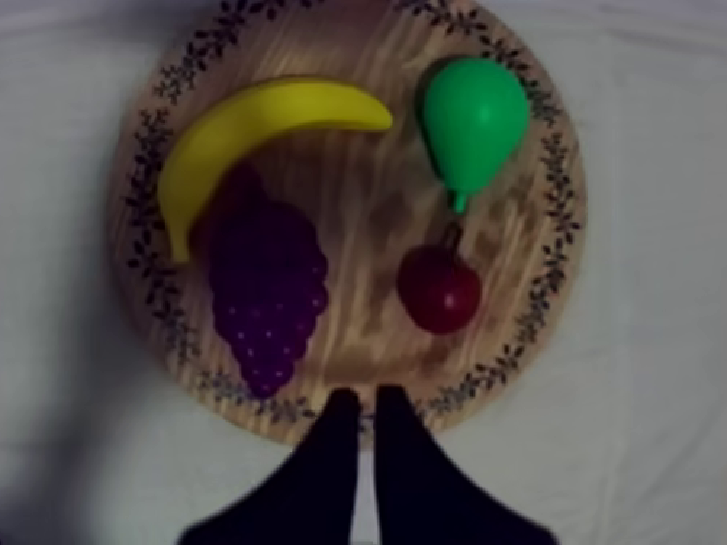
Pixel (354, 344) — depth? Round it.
33 cm
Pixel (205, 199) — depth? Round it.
29 cm
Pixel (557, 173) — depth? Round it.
33 cm
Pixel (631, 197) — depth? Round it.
36 cm
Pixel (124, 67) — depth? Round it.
28 cm
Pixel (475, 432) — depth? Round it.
37 cm
